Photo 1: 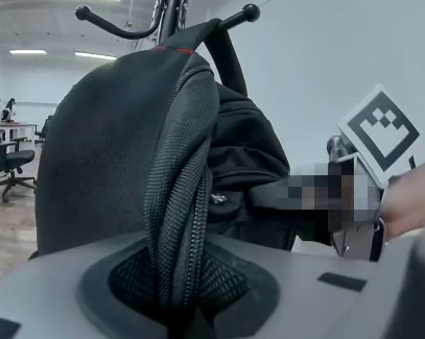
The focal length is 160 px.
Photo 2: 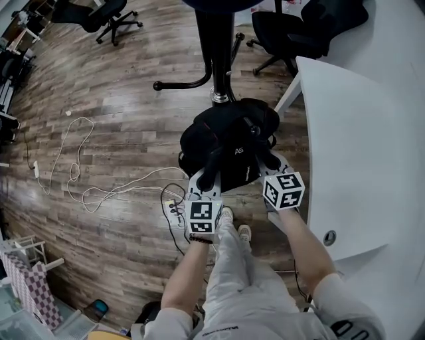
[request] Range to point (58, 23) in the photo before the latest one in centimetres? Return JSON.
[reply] {"result_cm": 163}
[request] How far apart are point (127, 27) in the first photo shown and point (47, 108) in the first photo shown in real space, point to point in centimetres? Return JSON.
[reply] {"result_cm": 360}
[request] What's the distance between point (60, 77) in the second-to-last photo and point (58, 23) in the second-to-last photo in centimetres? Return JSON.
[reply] {"result_cm": 179}
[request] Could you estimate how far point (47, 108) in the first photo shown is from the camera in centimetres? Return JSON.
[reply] {"result_cm": 285}
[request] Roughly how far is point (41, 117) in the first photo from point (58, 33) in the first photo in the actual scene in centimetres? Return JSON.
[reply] {"result_cm": 256}
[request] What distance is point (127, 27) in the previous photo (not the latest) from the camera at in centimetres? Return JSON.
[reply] {"result_cm": 203}
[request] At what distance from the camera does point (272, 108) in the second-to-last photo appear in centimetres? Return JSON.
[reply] {"result_cm": 113}
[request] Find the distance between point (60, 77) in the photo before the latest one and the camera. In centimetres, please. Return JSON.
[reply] {"result_cm": 286}
